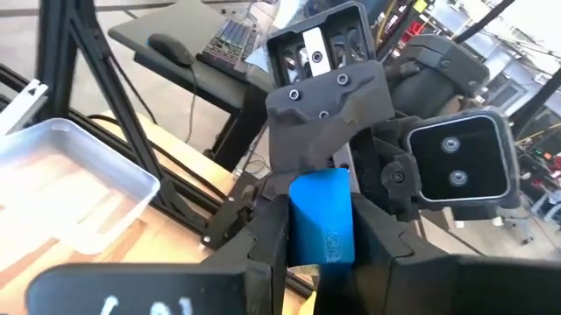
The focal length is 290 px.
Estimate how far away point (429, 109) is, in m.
0.207
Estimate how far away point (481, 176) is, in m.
0.147
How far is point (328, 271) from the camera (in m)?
0.092
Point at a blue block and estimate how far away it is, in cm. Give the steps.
Location: (322, 237)
Opposite edges: (316, 171), (322, 264)
Apparent size = √((322 - 316)² + (264 - 171)²) = 93 px
Physical size ≈ 2.9 cm
Distance from the camera = focal length × physical size / apparent size = 290 × 2.9 / 93 = 9.0 cm
